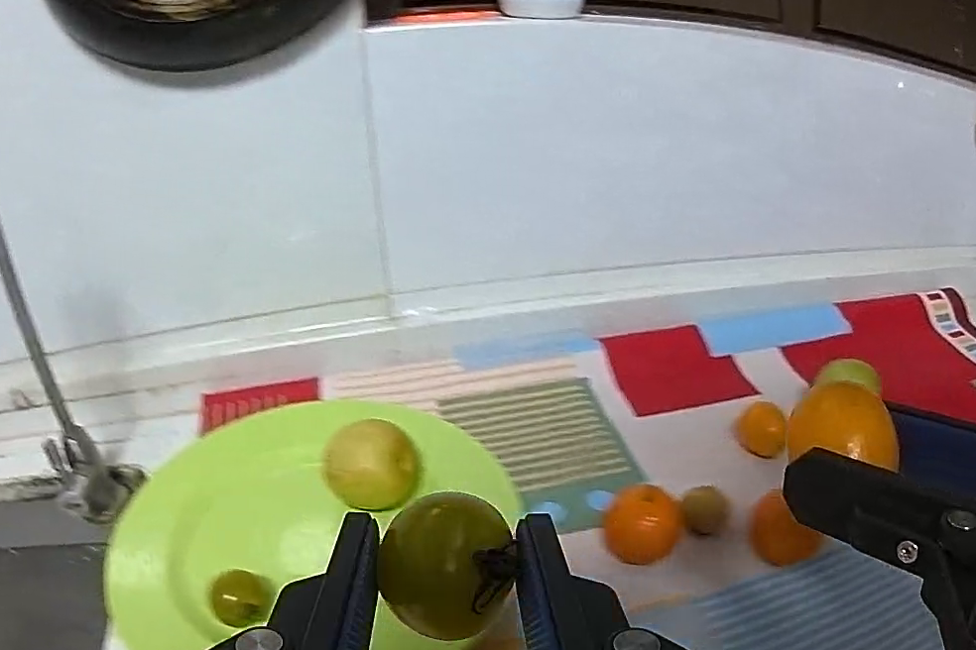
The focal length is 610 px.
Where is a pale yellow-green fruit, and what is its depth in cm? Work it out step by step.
Location: (372, 464)
Edge pixels: (324, 471), (419, 459)
Span in the image = sqrt((419 - 324)**2 + (471 - 459)**2) = 96 px
Real span ~ 5.1 cm
Distance = focal length * real span / span in the image = 610 * 5.1 / 96 = 32.4 cm
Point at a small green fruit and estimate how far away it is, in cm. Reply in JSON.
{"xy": [238, 593], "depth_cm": 25.4}
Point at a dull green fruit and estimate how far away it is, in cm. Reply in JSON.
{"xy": [444, 576], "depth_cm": 10.6}
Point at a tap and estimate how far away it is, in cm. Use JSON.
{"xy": [2, 257], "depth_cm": 26.6}
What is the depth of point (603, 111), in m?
0.383
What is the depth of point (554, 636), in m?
0.081
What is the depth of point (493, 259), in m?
0.431
